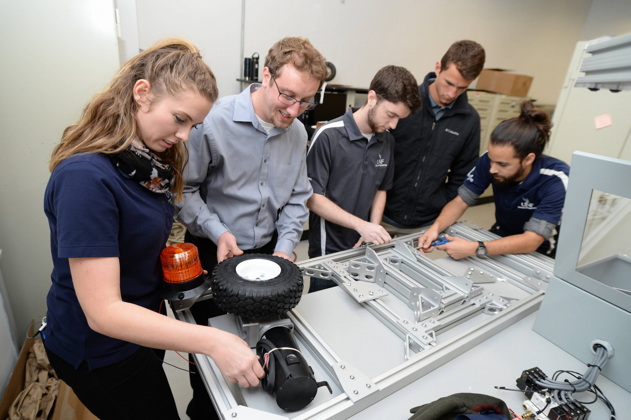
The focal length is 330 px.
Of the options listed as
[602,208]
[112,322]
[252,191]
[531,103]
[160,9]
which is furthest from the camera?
[160,9]

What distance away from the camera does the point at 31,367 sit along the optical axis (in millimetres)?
1730

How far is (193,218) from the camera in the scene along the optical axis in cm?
119

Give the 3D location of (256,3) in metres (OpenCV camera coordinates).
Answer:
(-0.53, -1.85, 2.97)

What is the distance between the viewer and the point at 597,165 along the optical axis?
873 mm

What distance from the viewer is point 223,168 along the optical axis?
4.04ft

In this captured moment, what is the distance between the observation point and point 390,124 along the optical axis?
159 cm

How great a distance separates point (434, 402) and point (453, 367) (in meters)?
0.25

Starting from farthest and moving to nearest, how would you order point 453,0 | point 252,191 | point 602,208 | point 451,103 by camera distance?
point 453,0
point 451,103
point 252,191
point 602,208

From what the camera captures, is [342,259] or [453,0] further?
[453,0]

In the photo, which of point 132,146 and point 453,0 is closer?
point 132,146

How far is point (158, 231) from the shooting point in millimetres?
832

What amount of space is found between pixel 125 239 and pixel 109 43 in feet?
5.17

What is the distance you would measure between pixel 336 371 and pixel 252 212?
2.25ft

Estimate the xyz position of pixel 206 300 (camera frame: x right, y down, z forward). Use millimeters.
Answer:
(-422, 350, 1284)

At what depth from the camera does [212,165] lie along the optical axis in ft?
4.03

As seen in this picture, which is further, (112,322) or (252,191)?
(252,191)

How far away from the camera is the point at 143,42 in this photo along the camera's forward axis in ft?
8.53

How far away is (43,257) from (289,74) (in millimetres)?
1868

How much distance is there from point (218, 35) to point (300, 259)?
2.13 metres

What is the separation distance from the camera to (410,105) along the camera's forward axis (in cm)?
154

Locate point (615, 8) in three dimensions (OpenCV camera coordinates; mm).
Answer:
(4886, -3276, 5395)

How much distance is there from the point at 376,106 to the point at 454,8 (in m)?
3.72
